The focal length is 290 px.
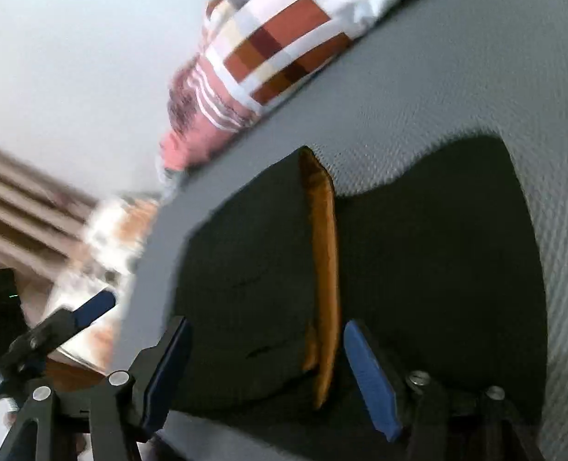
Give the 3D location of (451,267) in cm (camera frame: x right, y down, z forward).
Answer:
(8.6, 1.7, 12.7)

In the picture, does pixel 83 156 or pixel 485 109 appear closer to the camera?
pixel 485 109

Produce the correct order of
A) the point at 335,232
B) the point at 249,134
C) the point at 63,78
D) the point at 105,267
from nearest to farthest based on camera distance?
the point at 335,232 → the point at 249,134 → the point at 63,78 → the point at 105,267

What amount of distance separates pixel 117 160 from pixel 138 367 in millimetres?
979

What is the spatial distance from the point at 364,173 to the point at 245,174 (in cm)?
22.3

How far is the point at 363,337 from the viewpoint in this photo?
0.096 metres

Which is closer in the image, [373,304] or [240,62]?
[373,304]

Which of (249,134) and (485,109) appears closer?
(485,109)

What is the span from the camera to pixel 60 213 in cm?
96.0

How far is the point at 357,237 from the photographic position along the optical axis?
18.7 centimetres

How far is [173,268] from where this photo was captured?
0.478 meters

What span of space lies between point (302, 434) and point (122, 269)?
0.798 metres

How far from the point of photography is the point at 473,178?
5.40 inches

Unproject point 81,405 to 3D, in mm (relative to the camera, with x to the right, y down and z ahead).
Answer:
(-58, 50, 55)

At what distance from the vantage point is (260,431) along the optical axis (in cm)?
16.8

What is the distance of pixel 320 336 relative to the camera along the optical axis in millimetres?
164

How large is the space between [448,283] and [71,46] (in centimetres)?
85.6

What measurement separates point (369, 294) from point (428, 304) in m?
0.039

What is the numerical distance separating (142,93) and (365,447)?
79.3 centimetres

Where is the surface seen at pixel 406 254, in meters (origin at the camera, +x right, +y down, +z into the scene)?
(0.070, 0.013, 0.153)

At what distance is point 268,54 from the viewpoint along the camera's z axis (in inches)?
13.30

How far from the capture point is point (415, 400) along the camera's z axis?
6.6cm

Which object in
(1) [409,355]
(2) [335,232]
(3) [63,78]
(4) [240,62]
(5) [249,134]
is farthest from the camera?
(3) [63,78]
